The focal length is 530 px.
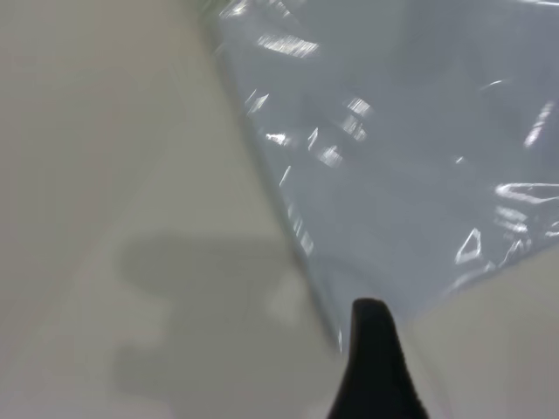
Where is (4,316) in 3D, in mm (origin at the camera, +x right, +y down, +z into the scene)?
(-159, 57, 306)

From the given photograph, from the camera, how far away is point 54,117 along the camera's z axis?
316 millimetres

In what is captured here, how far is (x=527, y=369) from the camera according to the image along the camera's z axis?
0.346 meters

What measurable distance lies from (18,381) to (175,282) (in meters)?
0.102

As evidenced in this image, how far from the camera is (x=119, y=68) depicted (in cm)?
32.0

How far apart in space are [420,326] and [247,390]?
0.375ft

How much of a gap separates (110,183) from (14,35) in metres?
0.105

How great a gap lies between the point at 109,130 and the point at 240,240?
0.332 ft

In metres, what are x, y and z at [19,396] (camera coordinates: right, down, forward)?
(-0.151, 0.103, 0.306)

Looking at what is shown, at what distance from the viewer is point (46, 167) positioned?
0.315 meters

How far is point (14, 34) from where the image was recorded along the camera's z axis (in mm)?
318

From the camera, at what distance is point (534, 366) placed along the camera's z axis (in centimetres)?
34.7

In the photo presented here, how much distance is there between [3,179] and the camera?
317mm

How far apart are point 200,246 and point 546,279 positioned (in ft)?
0.720

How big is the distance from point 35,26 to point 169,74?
0.081 meters

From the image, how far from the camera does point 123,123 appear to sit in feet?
1.047

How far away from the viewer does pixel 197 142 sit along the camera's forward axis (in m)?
0.324

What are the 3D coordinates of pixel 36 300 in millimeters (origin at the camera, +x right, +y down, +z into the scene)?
(-141, 48, 307)
